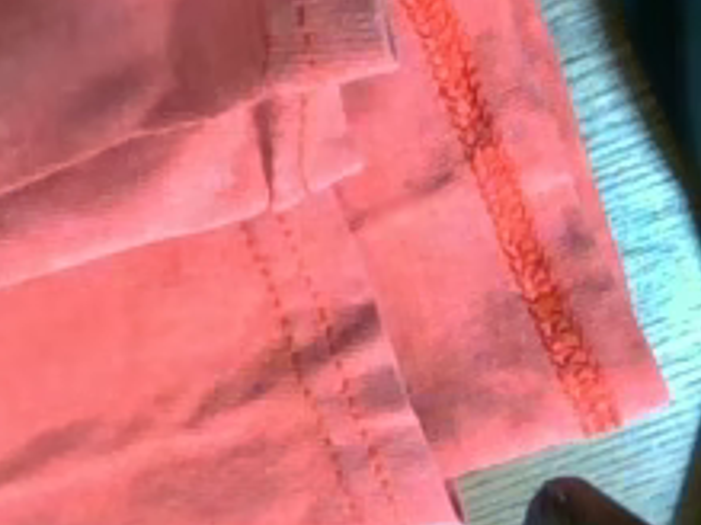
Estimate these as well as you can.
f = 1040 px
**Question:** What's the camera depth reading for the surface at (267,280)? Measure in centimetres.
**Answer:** 16.7cm.

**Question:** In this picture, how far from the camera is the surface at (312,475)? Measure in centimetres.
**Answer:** 18.6cm.

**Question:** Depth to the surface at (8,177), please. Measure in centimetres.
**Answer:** 13.8cm.

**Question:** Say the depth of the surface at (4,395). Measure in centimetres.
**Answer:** 17.3cm.

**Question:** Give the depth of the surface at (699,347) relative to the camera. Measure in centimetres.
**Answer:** 18.3cm.

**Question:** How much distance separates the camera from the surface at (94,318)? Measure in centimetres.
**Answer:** 16.8cm.

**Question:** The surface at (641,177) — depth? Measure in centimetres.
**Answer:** 16.7cm.

